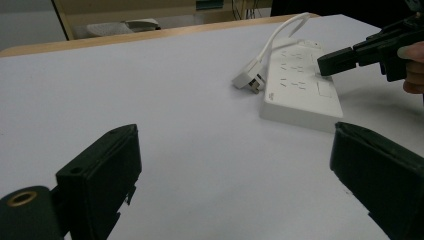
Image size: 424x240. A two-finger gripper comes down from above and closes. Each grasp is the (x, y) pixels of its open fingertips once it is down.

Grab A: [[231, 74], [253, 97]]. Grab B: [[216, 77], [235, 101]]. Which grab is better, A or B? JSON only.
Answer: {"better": "A", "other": "misses"}

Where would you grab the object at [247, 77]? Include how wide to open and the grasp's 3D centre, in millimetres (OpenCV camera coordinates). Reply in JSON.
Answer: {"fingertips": [[232, 89], [258, 76]], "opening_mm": 54, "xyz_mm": [47, -49, 290]}

